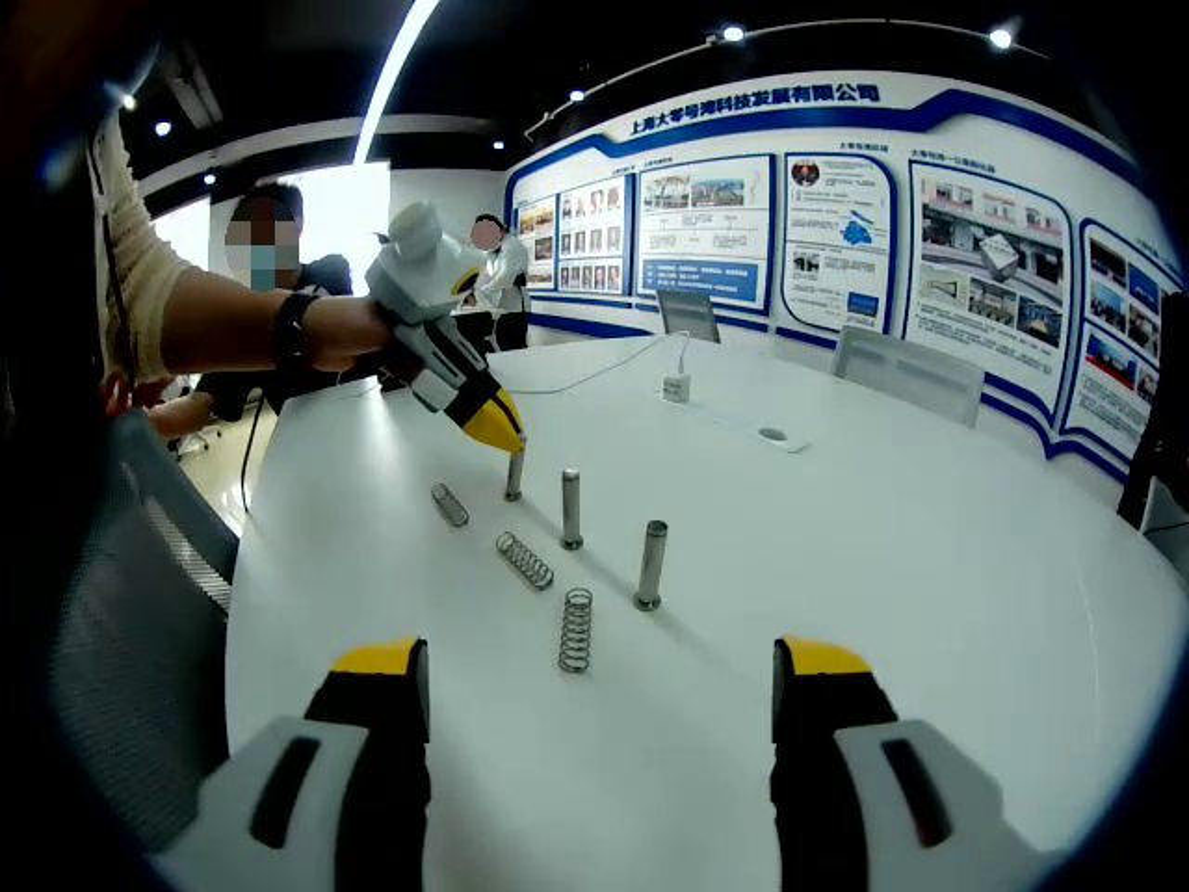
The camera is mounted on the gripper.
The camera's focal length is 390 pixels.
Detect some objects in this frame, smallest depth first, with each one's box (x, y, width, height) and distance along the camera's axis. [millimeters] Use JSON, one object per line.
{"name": "black wristwatch", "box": [273, 292, 45, 82], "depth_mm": 199}
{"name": "metal spring", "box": [557, 587, 36, 86], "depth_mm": 201}
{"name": "metal pin", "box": [634, 520, 33, 91], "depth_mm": 218}
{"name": "metal spring", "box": [496, 531, 58, 58], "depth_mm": 249}
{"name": "metal pin", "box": [561, 468, 22, 82], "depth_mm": 269}
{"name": "metal spring", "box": [431, 483, 39, 45], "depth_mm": 296}
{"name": "metal pin", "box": [503, 435, 23, 67], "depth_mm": 321}
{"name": "white power adapter", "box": [661, 374, 30, 29], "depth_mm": 563}
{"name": "gray mesh chair", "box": [832, 325, 153, 102], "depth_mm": 677}
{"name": "wall display board", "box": [782, 154, 115, 179], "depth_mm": 1471}
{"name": "gray mesh chair", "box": [658, 290, 63, 54], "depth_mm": 2098}
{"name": "wall display board", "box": [637, 154, 138, 160], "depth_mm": 2210}
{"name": "wall display board", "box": [557, 177, 73, 118], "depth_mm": 3016}
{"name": "wall display board", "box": [516, 195, 41, 95], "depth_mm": 3669}

